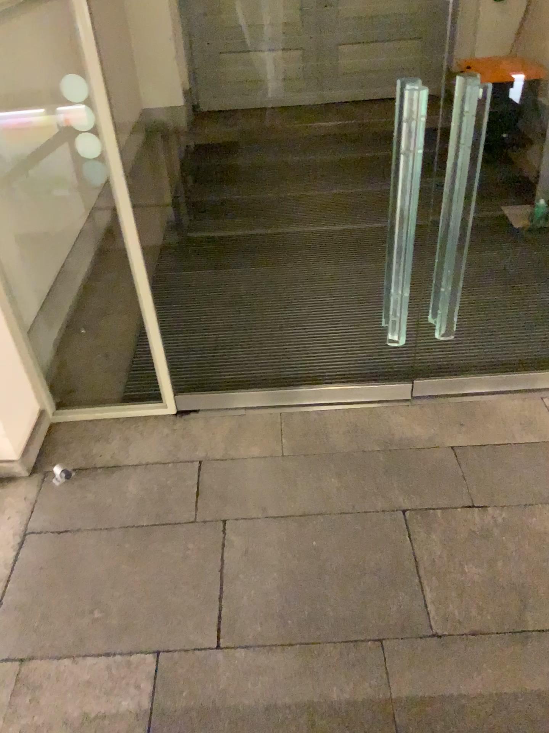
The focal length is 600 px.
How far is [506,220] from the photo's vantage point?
4789 mm

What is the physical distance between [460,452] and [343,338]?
41.7 inches

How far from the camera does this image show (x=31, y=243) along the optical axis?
11.0ft

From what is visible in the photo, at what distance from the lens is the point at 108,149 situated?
237 cm

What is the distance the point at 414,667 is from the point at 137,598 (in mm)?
1051

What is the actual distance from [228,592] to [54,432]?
137 centimetres

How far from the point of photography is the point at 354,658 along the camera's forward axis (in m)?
2.09

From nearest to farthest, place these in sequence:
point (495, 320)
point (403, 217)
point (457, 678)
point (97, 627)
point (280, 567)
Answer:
1. point (457, 678)
2. point (97, 627)
3. point (280, 567)
4. point (403, 217)
5. point (495, 320)

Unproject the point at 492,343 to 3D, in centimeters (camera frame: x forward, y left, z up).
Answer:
(346, -125, 9)

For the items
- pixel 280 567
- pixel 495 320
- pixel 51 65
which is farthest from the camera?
pixel 51 65

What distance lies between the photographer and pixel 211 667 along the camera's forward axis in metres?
2.10

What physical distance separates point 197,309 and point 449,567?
2.36m

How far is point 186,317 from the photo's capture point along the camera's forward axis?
396cm

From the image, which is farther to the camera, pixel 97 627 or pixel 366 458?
pixel 366 458

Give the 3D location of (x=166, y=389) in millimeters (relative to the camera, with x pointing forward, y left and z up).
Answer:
(2988, 532, -152)

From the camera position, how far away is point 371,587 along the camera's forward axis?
2.32 metres

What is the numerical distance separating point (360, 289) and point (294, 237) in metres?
0.92

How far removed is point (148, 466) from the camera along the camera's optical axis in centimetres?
289

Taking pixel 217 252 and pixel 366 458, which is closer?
pixel 366 458

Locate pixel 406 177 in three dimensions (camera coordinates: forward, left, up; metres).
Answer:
(2.56, -0.56, 0.77)

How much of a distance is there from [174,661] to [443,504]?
4.17ft

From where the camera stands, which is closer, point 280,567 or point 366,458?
point 280,567

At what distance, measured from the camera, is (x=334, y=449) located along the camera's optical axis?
2916 millimetres
